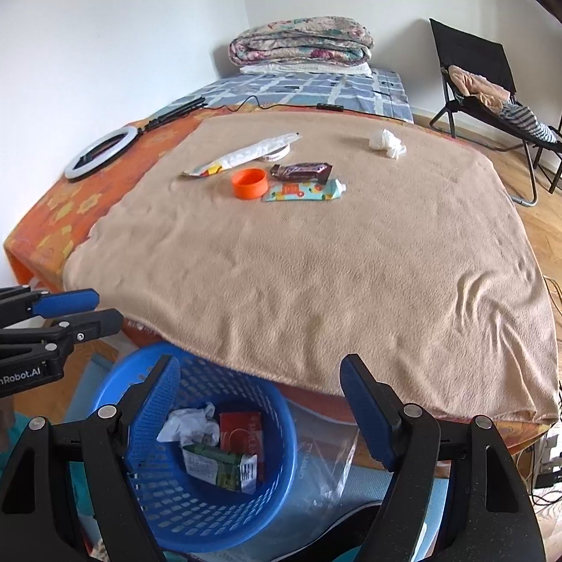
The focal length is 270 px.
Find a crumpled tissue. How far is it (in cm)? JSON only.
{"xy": [387, 142], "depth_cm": 34.2}
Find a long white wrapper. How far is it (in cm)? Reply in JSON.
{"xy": [241, 154], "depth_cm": 36.8}
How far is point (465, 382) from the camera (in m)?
0.17
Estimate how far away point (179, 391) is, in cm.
37.9
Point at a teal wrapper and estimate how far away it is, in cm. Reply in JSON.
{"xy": [304, 191], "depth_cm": 31.0}
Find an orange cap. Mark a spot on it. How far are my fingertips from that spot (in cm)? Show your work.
Where the fingertips would meet: pixel (262, 360), depth ≈ 12.9 cm
Orange cap: pixel (250, 183), depth ≈ 33.7 cm
Ahead = object depth - fingertip depth = 33.7 - 12.9 = 20.8 cm
Right of the fingertips ≈ -1.5 cm
Down from the fingertips ≈ -17.6 cm
Straight-line distance = √(ahead² + right² + down²) = √(20.8² + (-1.5)² + (-17.6)²) = 27.3 cm
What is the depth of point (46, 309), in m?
0.14
